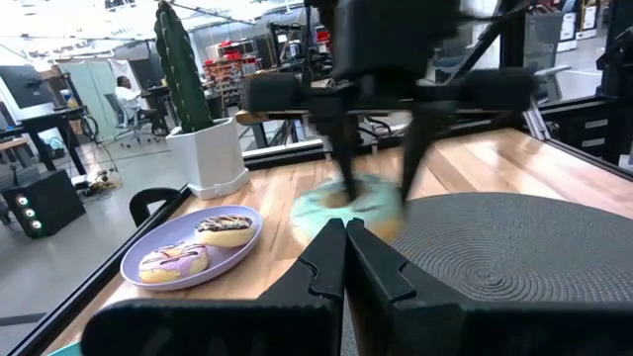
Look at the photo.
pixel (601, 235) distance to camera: 33.4 centimetres
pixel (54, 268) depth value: 213.5 centimetres
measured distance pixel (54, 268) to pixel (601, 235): 280.1 centimetres
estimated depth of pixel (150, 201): 65.5 centimetres
